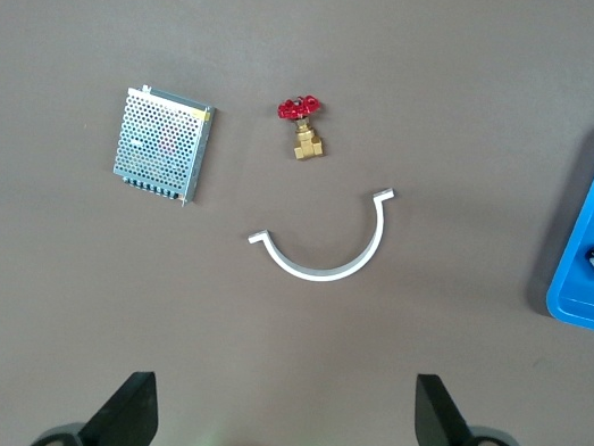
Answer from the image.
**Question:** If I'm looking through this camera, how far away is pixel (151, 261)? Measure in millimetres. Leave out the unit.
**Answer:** 634

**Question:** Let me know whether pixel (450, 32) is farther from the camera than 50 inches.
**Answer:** nope

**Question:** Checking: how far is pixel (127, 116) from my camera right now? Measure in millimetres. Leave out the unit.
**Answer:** 554

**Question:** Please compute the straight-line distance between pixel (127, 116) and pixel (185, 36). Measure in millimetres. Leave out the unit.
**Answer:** 124

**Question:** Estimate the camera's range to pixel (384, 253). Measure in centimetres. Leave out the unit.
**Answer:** 59.5

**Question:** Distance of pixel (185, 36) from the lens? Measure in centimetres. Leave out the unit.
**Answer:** 56.0

